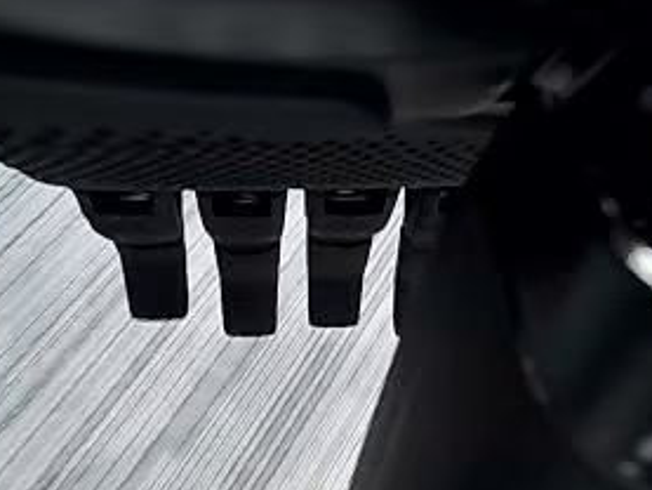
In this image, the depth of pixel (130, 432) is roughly 60.9 centimetres.
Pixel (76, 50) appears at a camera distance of 6.7 centimetres.
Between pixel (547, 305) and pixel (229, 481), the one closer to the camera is pixel (547, 305).
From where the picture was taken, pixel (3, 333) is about 61.0 centimetres away.
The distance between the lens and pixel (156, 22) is 6.5 centimetres.
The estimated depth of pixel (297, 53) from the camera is 6.5 centimetres.
